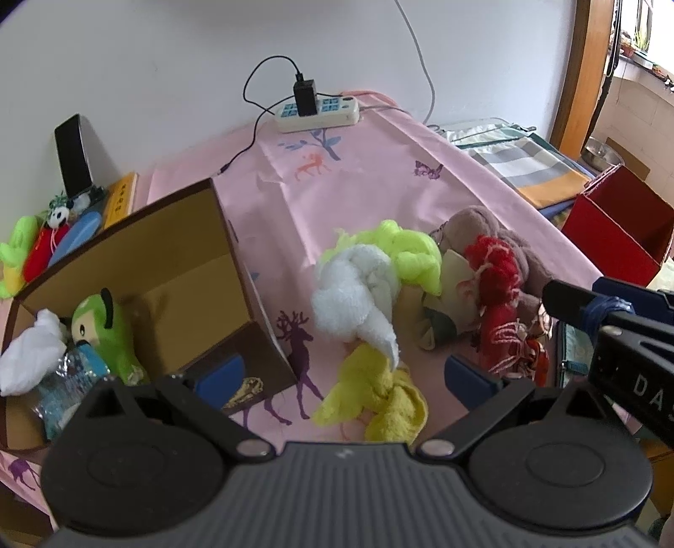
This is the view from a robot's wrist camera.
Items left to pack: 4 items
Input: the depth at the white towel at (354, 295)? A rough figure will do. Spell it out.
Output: Ten inches.
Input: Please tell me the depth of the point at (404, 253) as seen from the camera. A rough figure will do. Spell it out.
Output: Eleven inches.
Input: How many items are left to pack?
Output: 4 items
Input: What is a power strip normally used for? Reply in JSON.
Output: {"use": "supplying electricity to several plugged-in devices"}
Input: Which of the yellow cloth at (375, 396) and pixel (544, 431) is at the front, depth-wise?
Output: Pixel (544, 431).
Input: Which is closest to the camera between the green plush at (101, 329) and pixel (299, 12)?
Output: The green plush at (101, 329).
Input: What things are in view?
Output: There are soft toys, cloths, a cardboard box, a power strip, a red box and black robot grippers on or around a pink covered table.
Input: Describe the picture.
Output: A robot's black gripper reaches over a pink patterned tablecloth holding a pile of colorful soft items beside an open cardboard box.
